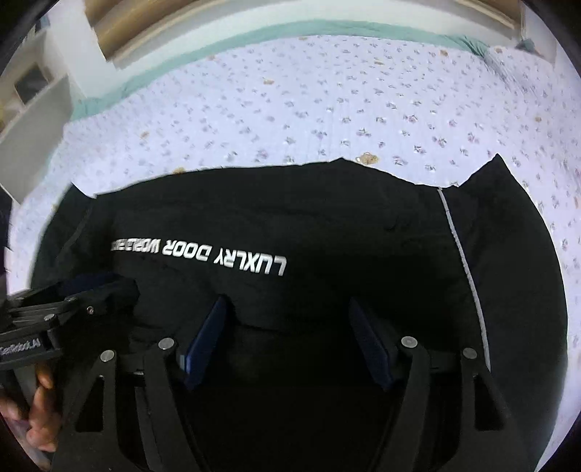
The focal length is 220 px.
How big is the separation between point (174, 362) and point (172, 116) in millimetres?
417

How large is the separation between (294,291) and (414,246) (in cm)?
9.1

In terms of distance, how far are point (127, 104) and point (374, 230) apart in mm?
790

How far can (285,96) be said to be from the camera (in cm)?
28.0

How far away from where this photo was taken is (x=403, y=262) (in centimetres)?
13.7

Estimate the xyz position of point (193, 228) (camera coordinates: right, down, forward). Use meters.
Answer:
(-0.071, -0.011, 0.155)

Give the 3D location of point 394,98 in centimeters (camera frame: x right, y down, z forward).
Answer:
(14.4, -20.0, 23.9)

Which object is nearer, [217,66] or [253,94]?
[253,94]

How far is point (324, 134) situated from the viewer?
0.733 ft

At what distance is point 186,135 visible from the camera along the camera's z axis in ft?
0.92

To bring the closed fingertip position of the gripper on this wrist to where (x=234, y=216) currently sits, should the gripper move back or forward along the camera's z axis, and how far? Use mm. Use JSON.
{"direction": "forward", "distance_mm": 25}

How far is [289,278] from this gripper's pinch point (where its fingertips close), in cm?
1.6

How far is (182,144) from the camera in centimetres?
27.2

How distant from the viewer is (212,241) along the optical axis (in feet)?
0.48

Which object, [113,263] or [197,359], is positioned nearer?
[197,359]

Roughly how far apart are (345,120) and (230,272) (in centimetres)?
21.4

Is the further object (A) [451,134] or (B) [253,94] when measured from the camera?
(B) [253,94]

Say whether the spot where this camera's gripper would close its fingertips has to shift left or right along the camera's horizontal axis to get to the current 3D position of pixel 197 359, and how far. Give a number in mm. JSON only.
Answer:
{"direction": "left", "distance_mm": 38}

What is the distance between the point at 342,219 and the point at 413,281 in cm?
6.5

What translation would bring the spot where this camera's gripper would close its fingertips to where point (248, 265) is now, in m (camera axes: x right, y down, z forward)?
(-0.026, -0.023, 0.006)

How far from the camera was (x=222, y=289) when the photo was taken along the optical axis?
0.13 m

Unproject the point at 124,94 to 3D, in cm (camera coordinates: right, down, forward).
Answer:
(-61.1, -54.8, 51.8)

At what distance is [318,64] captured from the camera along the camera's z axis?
321mm

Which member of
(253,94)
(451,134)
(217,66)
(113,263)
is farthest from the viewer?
(217,66)

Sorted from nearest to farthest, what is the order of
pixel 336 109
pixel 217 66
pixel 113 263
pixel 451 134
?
pixel 113 263 < pixel 451 134 < pixel 336 109 < pixel 217 66

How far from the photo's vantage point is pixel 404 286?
0.13 metres
